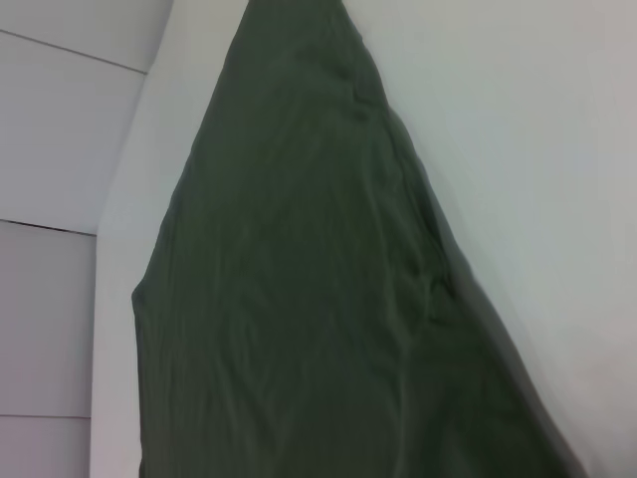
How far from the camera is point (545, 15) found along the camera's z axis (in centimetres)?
24.0

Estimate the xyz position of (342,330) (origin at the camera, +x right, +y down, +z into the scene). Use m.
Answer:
(0.010, 0.049, 0.330)

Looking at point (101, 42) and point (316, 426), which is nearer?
point (316, 426)

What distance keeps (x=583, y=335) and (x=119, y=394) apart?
2.387 ft

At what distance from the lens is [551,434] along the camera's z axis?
0.678 ft

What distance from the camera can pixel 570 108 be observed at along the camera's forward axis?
0.223m

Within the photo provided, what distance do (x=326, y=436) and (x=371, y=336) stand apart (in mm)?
66

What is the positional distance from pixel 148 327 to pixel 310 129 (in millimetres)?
414

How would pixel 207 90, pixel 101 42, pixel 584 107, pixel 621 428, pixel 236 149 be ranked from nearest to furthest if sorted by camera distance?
pixel 621 428
pixel 584 107
pixel 236 149
pixel 207 90
pixel 101 42

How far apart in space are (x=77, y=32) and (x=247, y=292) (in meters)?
0.646

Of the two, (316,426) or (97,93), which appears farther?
(97,93)

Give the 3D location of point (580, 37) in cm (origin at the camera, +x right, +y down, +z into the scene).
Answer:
(9.4, -7.5, 22.3)

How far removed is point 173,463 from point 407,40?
0.428 meters

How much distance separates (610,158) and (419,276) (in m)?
0.095

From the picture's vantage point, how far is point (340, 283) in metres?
0.340

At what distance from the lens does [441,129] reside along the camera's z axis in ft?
0.944

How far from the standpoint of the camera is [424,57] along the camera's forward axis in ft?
1.015

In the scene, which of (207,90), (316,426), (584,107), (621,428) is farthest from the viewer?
(207,90)

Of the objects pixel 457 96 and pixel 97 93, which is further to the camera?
pixel 97 93

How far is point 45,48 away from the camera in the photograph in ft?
3.011

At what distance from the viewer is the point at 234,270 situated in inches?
19.59

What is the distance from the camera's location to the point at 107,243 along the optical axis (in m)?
1.085

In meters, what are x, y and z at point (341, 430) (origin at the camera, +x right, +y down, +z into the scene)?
(0.009, 0.099, 0.315)
